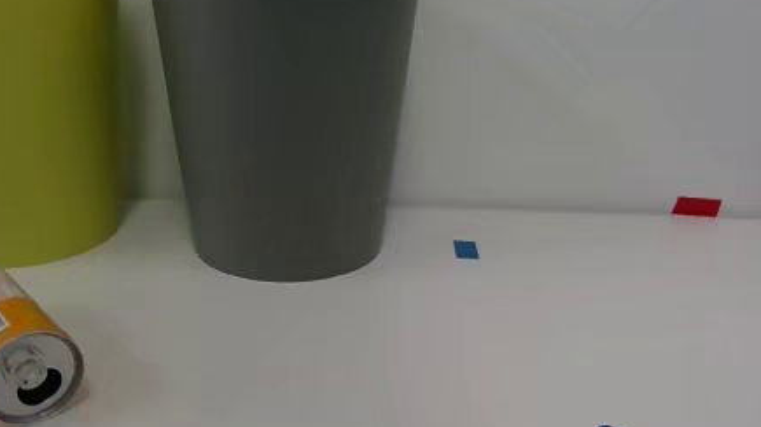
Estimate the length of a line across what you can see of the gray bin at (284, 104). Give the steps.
Actual span ≈ 16.4 cm
Opposite edges: (172, 114), (398, 118)
Span in pixels = √((398 - 172)² + (118 - 114)²) = 226 px
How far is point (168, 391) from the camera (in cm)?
38.0
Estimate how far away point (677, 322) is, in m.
0.47
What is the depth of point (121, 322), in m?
0.45
